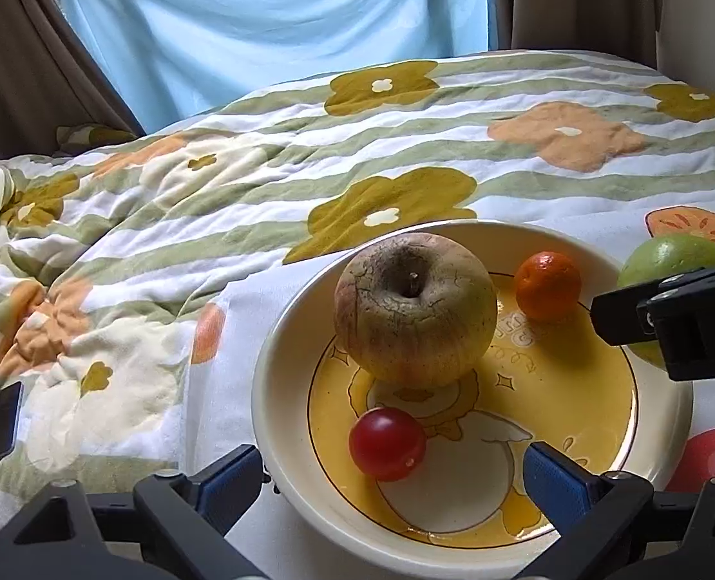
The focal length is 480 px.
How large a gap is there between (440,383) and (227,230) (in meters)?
0.621

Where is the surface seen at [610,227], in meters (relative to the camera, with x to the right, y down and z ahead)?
(0.178, -0.048, 0.306)

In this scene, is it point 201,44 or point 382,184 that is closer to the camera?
point 382,184

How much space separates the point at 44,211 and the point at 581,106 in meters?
1.160

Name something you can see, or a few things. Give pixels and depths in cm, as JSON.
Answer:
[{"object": "small red tomato", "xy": [386, 443], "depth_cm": 18.6}, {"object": "yellow-centred cream plate", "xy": [272, 385], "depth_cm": 21.8}]

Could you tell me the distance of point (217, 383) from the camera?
0.840 ft

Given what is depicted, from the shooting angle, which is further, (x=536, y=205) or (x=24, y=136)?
(x=24, y=136)

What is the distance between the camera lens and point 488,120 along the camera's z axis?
0.860 metres

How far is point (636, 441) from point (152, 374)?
0.528m

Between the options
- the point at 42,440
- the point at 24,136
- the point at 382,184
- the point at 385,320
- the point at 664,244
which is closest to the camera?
the point at 664,244

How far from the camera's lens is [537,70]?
1008 mm

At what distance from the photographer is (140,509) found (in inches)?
3.28

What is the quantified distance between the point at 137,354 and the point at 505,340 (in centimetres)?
50.2

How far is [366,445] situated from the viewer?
0.188m

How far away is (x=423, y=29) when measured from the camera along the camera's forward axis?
137.8 cm

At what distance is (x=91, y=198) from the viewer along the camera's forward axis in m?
0.913

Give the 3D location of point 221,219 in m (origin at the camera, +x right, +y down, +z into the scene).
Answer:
(-0.230, -0.121, 0.787)

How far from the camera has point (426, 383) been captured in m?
0.201
